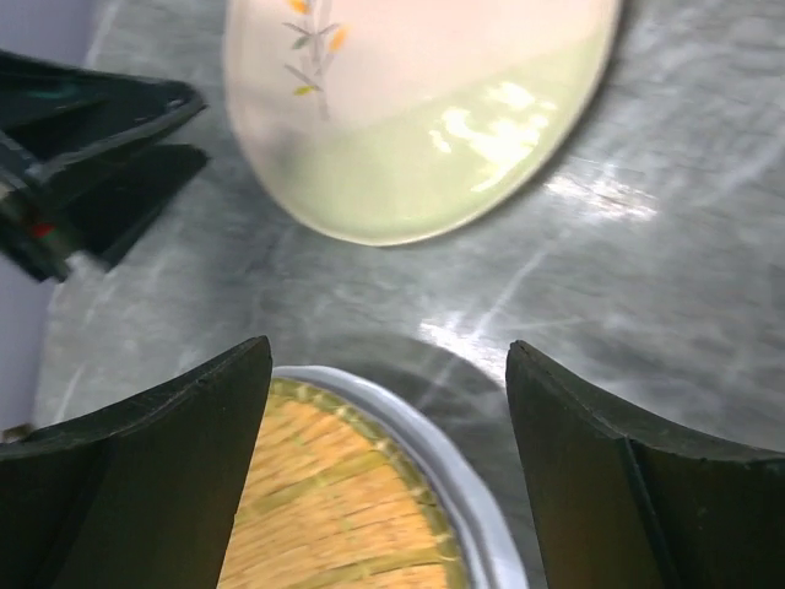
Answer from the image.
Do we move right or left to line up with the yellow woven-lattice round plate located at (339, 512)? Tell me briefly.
Left.
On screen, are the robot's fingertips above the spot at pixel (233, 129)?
No.
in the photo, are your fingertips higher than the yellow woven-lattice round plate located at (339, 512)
Yes.
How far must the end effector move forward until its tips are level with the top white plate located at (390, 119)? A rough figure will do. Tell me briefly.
That'd be 14 cm.
